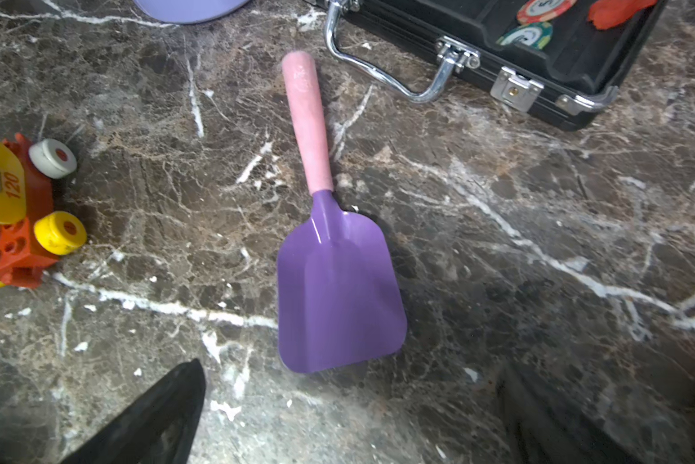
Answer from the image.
In this image, should the gripper shift left or right to widen the gap between itself and the yellow-and-red toy vehicle?
right

I need the pink handle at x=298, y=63 lined up with the gripper without moving the gripper. Should I move it left or right, as it appears in the image?
right

Which vertical direction in the frame gets the pink handle over to the yellow-and-red toy vehicle?
down

Can you tell me whether moving the gripper 80 mm forward would leave its fingertips short of the pink handle? Write 1 for yes and 0 for no.
1

